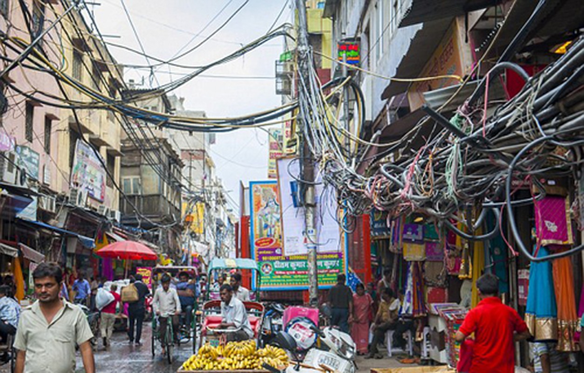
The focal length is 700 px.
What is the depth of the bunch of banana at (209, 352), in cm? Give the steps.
Opposite edges: (195, 354), (219, 354)
Actual size ~ 31.7 cm
Size in pixels = 219 - 195 = 24 px
Distance from the camera = focal length * actual size / size in pixels = 700 * 31.7 / 24 = 924.6 cm
